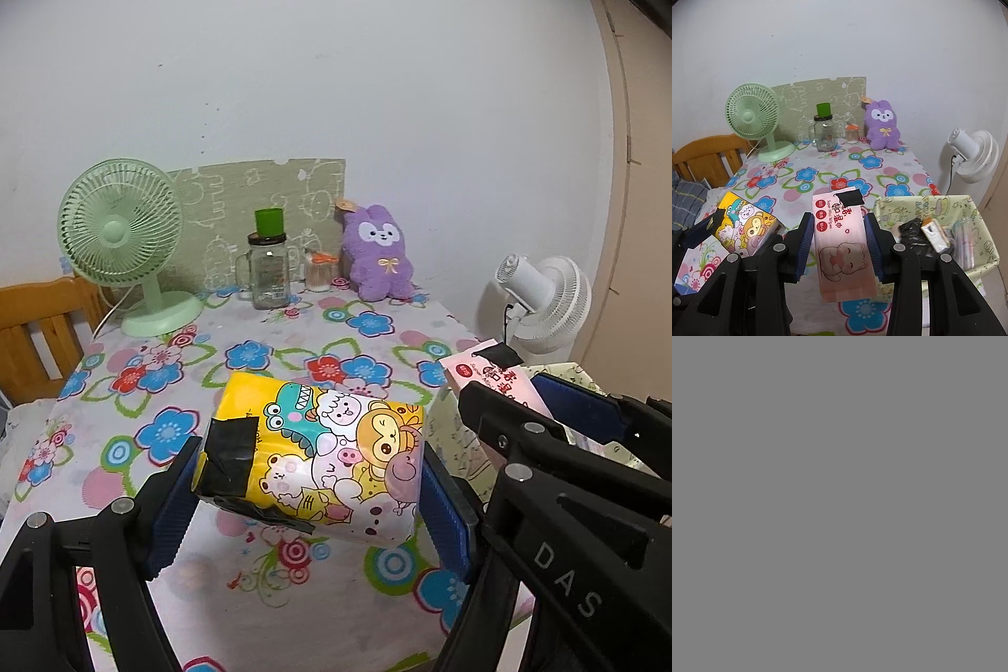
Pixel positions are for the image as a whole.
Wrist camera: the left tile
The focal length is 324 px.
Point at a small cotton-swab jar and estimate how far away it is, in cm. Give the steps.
Position in the image: (321, 271)
Opposite edges: (304, 270), (337, 272)
Size in the image = √((337 − 304)² + (272 − 270)²) = 33 px
Actual size ≈ 7.0 cm
Distance = focal length × actual size ÷ size in the image = 324 × 7.0 ÷ 33 = 68.7 cm
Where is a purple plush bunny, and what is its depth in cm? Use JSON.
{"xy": [379, 258], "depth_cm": 60.7}
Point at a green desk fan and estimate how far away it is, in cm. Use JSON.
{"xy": [123, 238], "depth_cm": 40.0}
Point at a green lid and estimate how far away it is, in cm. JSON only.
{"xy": [270, 223], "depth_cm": 53.0}
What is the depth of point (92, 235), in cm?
38.3
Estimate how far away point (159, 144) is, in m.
0.506
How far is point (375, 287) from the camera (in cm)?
61.5
